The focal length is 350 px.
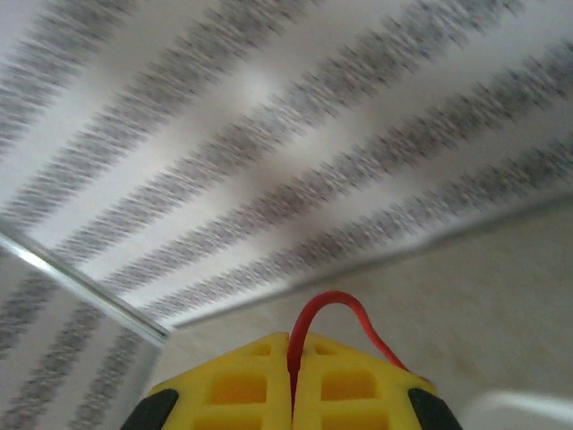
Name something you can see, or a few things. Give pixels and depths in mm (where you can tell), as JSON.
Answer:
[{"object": "red cable", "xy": [327, 300]}, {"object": "metal bar", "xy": [81, 287], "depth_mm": 896}]

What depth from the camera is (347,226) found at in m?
0.653

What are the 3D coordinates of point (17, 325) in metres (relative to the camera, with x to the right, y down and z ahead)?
(-0.599, 0.238, 0.775)

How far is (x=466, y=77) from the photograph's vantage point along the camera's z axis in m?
0.448

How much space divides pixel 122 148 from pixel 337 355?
24.97 inches

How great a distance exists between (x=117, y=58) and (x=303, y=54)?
27.2 cm

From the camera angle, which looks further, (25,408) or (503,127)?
(25,408)

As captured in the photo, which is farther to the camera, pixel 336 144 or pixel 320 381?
pixel 336 144

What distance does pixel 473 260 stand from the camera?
56.1 centimetres

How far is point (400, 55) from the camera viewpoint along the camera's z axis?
443 millimetres

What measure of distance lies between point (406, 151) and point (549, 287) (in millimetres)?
265

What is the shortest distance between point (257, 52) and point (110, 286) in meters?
0.740

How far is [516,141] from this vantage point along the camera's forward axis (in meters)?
0.493

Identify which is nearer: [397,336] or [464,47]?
[464,47]

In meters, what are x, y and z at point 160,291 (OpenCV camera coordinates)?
(-0.324, 0.187, 0.903)

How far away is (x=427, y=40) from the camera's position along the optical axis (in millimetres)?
427

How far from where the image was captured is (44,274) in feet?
2.804

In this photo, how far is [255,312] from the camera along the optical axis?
0.818m
